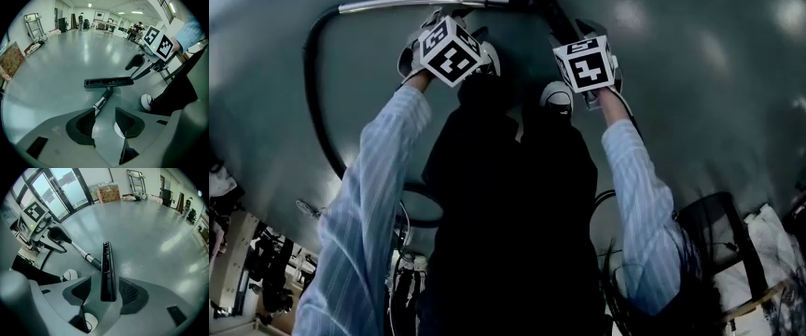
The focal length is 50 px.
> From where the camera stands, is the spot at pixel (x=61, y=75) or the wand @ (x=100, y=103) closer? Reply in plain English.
I'd say the wand @ (x=100, y=103).
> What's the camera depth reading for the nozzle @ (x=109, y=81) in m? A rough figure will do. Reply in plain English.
Looks like 0.27 metres.
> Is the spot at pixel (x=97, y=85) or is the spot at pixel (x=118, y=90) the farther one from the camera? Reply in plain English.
The spot at pixel (x=118, y=90) sits farther back.
